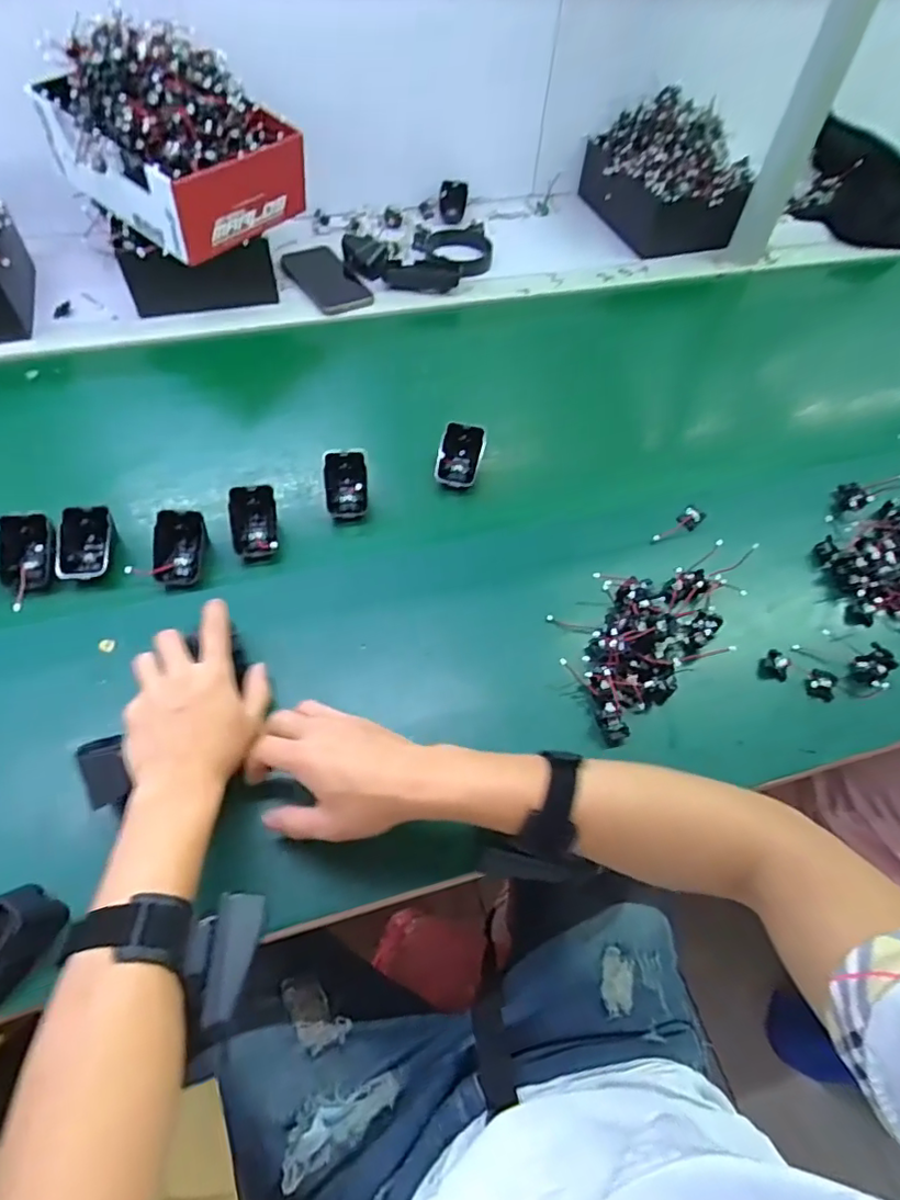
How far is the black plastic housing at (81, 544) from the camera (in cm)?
55.9
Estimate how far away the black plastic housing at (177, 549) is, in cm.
57.1
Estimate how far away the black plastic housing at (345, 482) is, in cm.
62.1
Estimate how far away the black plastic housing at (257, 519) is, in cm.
59.0
